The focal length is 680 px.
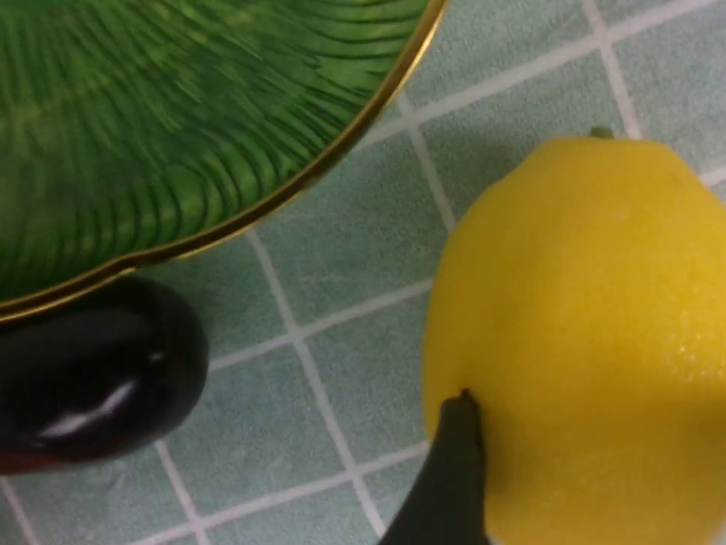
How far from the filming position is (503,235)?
0.392ft

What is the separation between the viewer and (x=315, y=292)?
0.582ft

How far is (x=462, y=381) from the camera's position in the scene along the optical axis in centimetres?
11.7

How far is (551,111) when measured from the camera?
163 millimetres

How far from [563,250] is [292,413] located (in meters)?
0.098

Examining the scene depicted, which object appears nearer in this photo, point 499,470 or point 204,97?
point 499,470

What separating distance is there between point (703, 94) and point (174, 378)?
0.136 meters

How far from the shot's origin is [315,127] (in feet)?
0.469

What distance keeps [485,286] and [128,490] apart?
0.128m

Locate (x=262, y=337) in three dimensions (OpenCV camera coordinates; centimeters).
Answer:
(-2.6, 1.7, 18.1)

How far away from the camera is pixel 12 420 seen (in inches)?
6.06

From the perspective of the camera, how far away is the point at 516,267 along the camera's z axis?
11.3 centimetres

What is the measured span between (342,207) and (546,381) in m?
0.083

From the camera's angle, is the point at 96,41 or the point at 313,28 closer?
the point at 313,28

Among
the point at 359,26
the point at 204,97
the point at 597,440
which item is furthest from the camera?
the point at 204,97

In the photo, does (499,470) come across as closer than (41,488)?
Yes

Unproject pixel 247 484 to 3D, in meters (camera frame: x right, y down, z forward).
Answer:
(-0.031, 0.058, 0.187)

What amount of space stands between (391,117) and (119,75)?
0.070m

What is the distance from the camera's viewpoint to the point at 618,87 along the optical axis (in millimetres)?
160

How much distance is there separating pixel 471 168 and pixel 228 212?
0.061 m

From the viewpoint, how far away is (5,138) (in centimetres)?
18.5

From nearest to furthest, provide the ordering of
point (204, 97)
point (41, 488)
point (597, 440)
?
point (597, 440) → point (204, 97) → point (41, 488)

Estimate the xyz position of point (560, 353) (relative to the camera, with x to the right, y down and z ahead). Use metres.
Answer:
(0.031, 0.013, 0.105)
